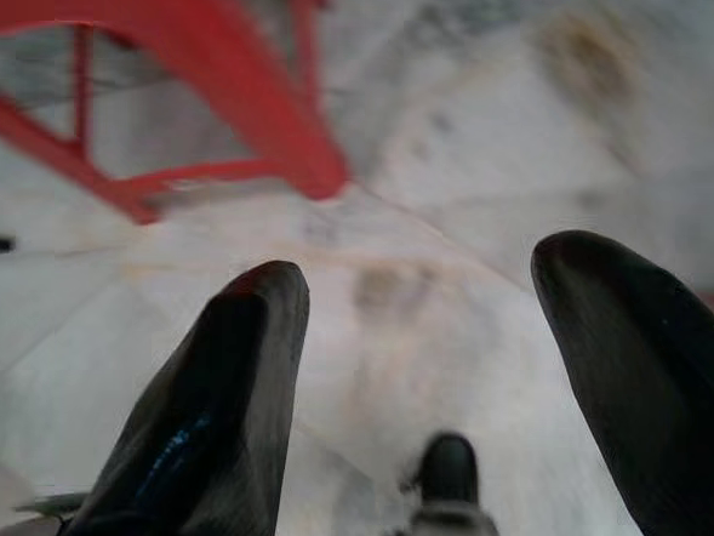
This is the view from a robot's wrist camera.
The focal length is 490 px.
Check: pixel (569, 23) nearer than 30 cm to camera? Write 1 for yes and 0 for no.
0
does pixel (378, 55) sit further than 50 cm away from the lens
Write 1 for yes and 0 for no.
1
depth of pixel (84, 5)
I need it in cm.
roughly 30.8 cm
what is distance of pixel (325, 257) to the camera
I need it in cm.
roughly 68.5 cm
